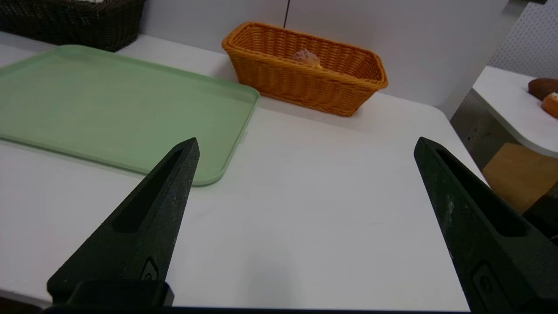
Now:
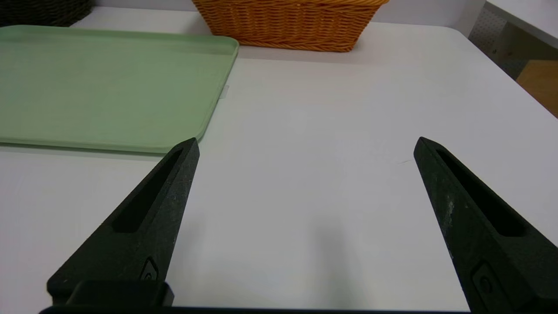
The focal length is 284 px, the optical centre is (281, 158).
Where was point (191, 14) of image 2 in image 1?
[221, 57]
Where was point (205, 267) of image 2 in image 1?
[216, 282]
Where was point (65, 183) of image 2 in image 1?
[112, 196]
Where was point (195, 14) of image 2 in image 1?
[225, 57]
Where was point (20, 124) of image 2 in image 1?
[77, 138]
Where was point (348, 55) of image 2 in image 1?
[349, 119]
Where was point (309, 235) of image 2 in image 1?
[296, 270]
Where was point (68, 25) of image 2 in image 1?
[117, 50]
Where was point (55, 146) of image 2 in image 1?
[105, 162]
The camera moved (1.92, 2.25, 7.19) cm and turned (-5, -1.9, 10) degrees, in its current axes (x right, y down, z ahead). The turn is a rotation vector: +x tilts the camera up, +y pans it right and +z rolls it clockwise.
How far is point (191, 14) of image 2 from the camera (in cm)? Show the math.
Match in image 1: (221, 57)
Lens distortion: small
With the camera's turn undone = (221, 57) rotated by (5, 1.9, -10) degrees = (210, 41)
Parallax in y = 41 - 14 = 27 px
Pixels from centre = 41 - 158 = -117 px
Depth = (focal length × move down - pixels from centre × move ahead) / parallax = (284 × 2.25 - (-117) × 7.19) / 27 = (639 - (-841.23)) / 27 = 1480.23 / 27 = 54.8 cm
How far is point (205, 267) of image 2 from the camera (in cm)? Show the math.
Match in image 1: (216, 282)
Lens distortion: small
With the camera's turn undone = (216, 282) rotated by (5, 1.9, -10) degrees = (247, 261)
Parallax in x = 247 - 205 = 42 px
Pixels from centre = 247 - 281 = -34 px
Depth = (focal length × move right - pixels from centre × move ahead) / parallax = (284 × 1.92 - (-34) × 7.19) / 42 = (545.28 - (-244.46)) / 42 = 789.74 / 42 = 18.8 cm
